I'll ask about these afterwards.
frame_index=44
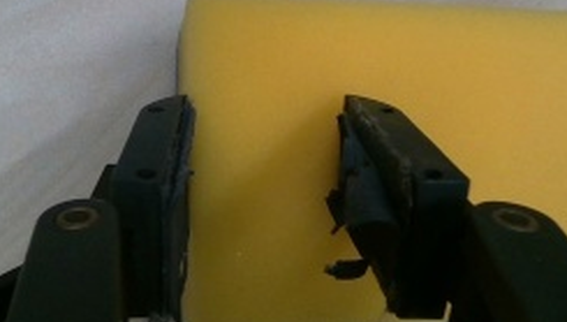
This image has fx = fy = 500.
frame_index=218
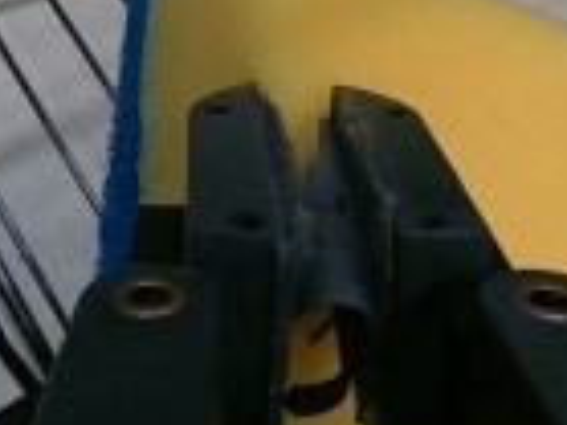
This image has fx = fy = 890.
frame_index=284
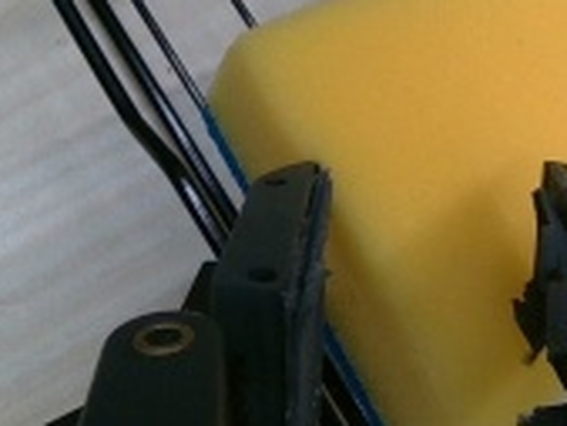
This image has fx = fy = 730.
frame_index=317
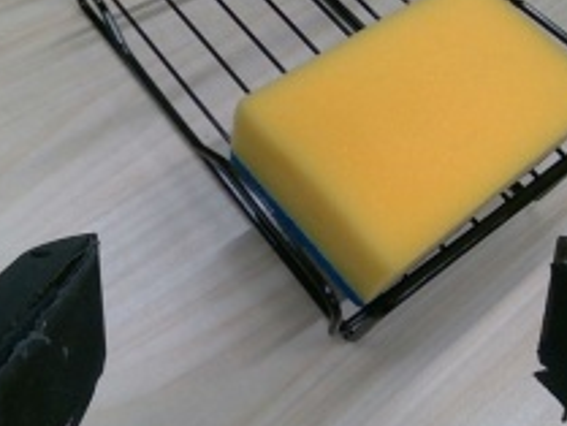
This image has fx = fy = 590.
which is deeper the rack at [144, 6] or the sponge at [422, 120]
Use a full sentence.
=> Measured from the camera, the farther of the rack at [144, 6] and the sponge at [422, 120] is the rack.
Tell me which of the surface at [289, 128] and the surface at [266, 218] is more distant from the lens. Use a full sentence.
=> Of the two, the surface at [289, 128] and the surface at [266, 218], the farther is the surface at [266, 218].
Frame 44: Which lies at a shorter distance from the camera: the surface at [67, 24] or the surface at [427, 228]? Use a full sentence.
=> Between the surface at [67, 24] and the surface at [427, 228], the lens is nearest to the surface at [427, 228].
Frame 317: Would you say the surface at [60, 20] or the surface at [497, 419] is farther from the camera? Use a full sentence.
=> Ranking the surface at [60, 20] and the surface at [497, 419] by depth, the farther comes out as the surface at [60, 20].
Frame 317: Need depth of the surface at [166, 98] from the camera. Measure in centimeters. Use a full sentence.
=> Looking through the camera, the surface at [166, 98] is about 25.3 cm away.
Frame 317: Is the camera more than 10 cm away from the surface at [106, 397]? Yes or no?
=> yes
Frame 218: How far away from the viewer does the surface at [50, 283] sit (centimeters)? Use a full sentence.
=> From the look of it, the surface at [50, 283] is 21.4 cm from the camera.
